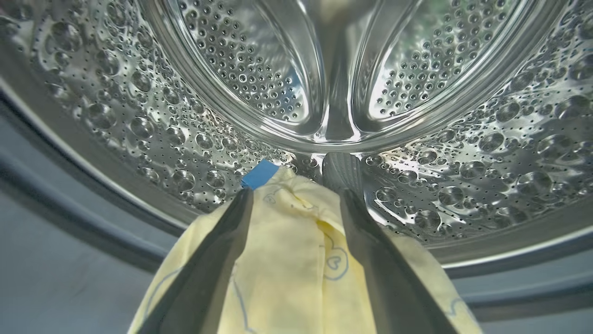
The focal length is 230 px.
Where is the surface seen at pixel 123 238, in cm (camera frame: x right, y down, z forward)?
(-10.4, 4.6, 13.4)

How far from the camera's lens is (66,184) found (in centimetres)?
12.0

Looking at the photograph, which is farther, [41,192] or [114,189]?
[114,189]

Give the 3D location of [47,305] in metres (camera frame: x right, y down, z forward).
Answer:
(-0.107, 0.062, 0.090)

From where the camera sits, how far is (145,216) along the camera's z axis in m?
0.15

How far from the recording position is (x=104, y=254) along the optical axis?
0.12 meters

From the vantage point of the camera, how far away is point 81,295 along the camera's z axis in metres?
0.10

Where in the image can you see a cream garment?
(287, 260)

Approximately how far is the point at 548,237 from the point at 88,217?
0.820 feet

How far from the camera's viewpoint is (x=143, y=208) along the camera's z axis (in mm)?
156

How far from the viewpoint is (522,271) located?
0.11 metres

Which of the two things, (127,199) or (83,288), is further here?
(127,199)

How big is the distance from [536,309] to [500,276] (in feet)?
0.07

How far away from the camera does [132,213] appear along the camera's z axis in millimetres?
148

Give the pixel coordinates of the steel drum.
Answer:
(139, 116)

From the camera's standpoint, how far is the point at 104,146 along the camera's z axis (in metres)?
0.16

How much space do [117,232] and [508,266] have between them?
0.22 m

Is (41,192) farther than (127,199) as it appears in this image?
No

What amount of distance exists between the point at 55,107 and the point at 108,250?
0.292 ft
